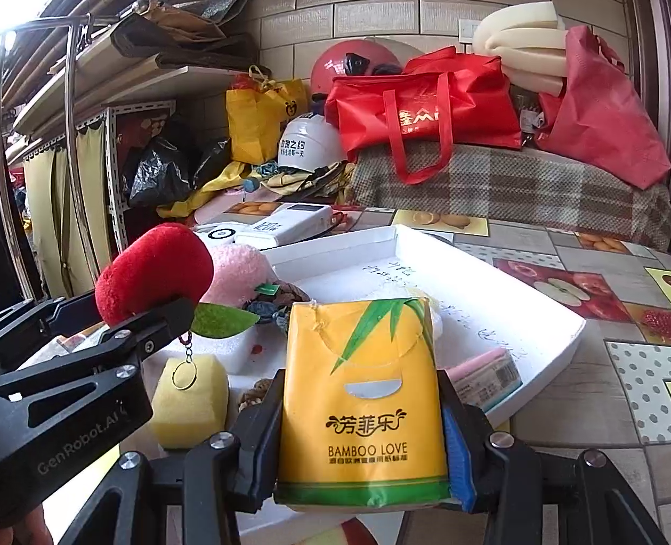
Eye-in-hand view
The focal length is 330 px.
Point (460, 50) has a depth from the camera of 0.754 meters.
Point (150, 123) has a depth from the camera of 0.927 meters.
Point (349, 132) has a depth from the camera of 0.655 meters.
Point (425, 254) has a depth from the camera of 0.346 meters.
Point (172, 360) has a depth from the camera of 0.191 meters.
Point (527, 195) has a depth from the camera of 0.563 meters.
